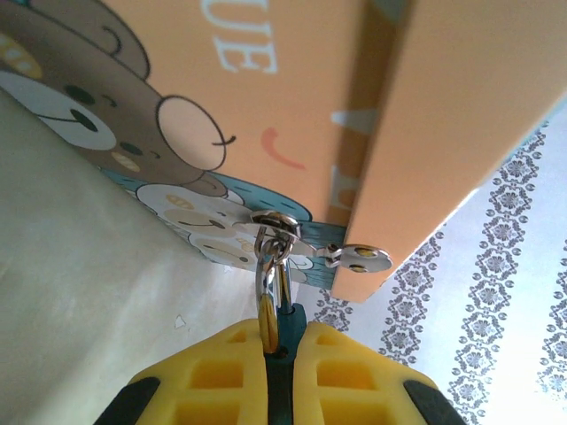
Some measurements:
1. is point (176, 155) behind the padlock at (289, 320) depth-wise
No
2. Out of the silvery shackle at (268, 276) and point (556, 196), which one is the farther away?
Point (556, 196)
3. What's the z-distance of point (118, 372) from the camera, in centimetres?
About 10.9 cm
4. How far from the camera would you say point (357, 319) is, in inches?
About 26.4 in
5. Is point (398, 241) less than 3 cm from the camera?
No
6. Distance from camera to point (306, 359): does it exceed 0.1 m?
No
